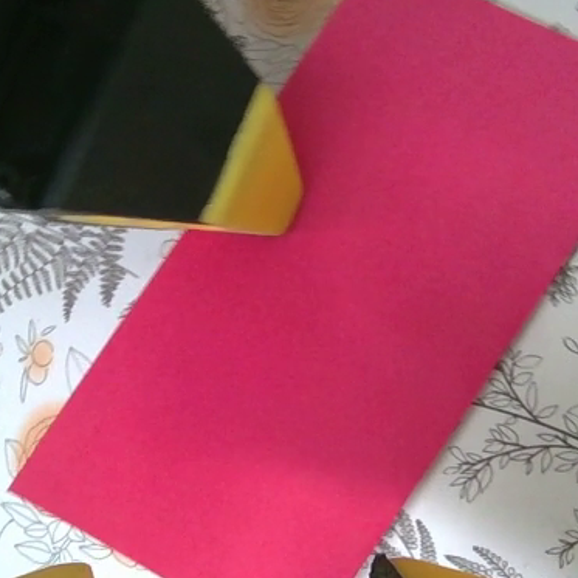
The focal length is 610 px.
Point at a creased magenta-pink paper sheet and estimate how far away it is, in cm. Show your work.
Position in the image: (253, 426)
Endpoints: (155, 573), (527, 20)
Span in pixels = √((527 − 155)² + (573 − 20)²) = 666 px
True span ≈ 20.3 cm
Distance from the camera = focal length × true span / span in pixels = 610 × 20.3 / 666 = 18.6 cm
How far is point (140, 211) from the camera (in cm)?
13.4
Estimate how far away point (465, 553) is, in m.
0.166
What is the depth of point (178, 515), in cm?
19.2
